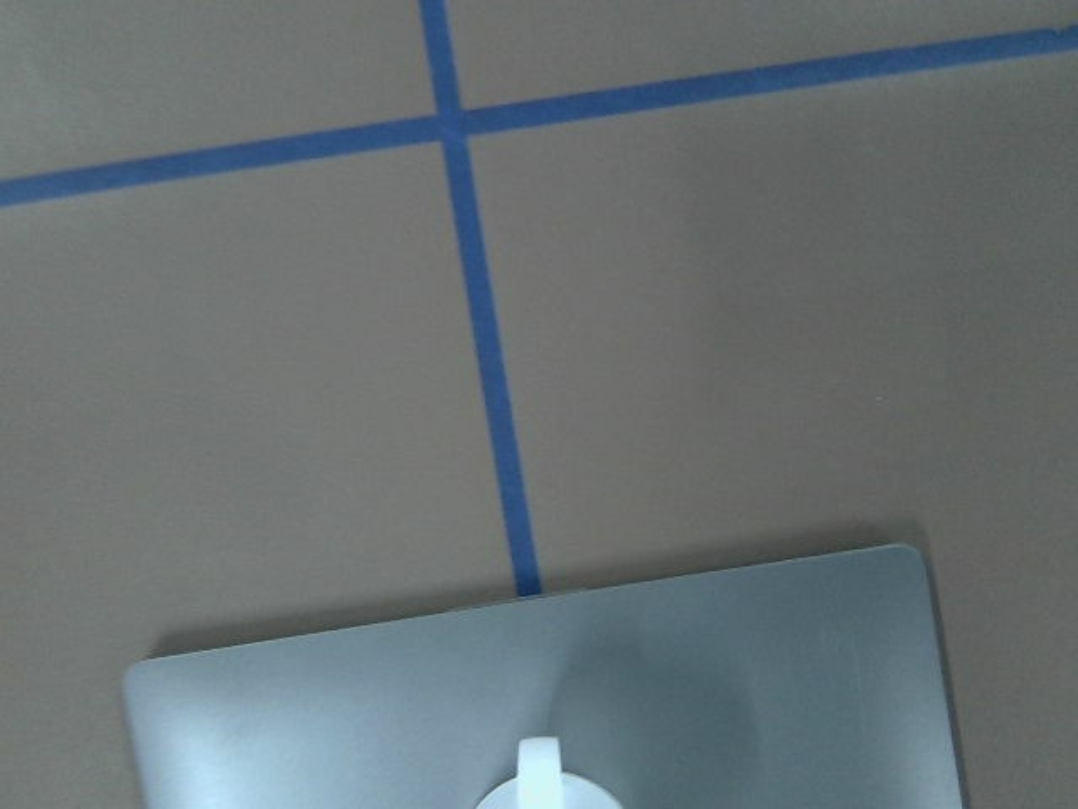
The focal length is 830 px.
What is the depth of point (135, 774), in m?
0.34
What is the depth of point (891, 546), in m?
0.33
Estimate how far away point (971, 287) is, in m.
0.33
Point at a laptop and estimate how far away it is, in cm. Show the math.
Pixel: (339, 727)
Endpoints: (128, 676), (944, 676)
Size in the image = 944 - 128 = 816 px
Physical size ≈ 33.5 cm
Distance from the camera = focal length · physical size / size in the image = 830 · 33.5 / 816 = 34.1 cm
